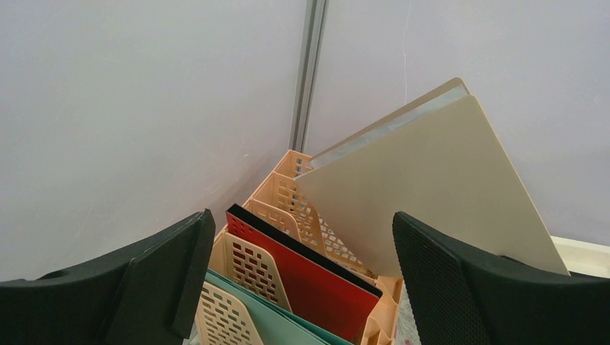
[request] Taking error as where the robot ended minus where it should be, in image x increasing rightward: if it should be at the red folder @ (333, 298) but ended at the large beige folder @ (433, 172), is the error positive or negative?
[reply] Positive
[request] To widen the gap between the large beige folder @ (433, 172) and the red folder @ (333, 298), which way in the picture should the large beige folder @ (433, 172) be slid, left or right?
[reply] Right
